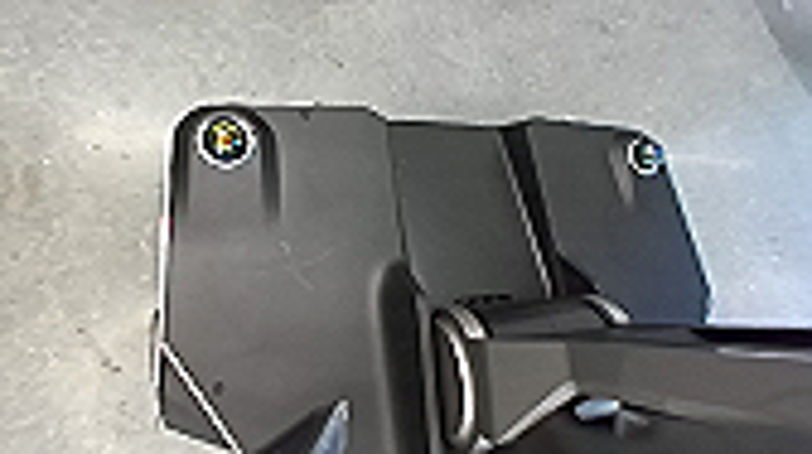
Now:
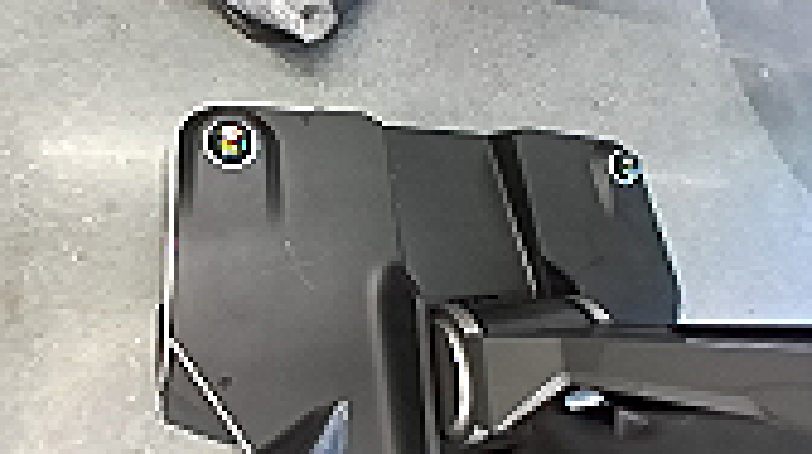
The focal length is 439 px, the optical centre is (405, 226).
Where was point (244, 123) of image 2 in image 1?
[239, 120]
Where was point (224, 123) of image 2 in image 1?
[219, 120]
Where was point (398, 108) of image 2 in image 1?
[404, 97]
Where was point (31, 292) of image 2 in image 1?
[43, 293]
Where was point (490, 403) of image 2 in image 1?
[494, 411]
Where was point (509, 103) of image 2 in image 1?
[523, 89]
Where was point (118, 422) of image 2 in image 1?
[129, 423]
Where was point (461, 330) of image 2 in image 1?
[465, 335]
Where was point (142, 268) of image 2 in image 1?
[151, 268]
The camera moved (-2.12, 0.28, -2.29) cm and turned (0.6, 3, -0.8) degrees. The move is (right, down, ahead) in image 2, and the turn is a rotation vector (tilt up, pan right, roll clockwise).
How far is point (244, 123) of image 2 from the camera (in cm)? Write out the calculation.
In image 1: (239, 120)
Lens distortion: small
Corrected for the turn = (239, 120) rotated by (-0.6, -3, 0.8) degrees = (214, 120)
Shift in x = 214 − 244 = -30 px
Pixels from centre = 214 − 405 = -191 px
Depth = (focal length × move right − pixels from centre × move ahead) / shift = (439 × (-2.12) − (-191) × (-2.29)) / (-30) = (-930.68 − 437.39) / (-30) = -1368.07 / (-30) = 45.6 cm
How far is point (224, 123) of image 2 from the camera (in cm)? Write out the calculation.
In image 1: (219, 120)
Lens distortion: small
Corrected for the turn = (219, 120) rotated by (-0.6, -3, 0.8) degrees = (193, 120)
Shift in x = 193 − 224 = -31 px
Pixels from centre = 193 − 405 = -212 px
Depth = (focal length × move right − pixels from centre × move ahead) / shift = (439 × (-2.12) − (-212) × (-2.29)) / (-31) = (-930.68 − 485.48) / (-31) = -1416.16 / (-31) = 45.7 cm
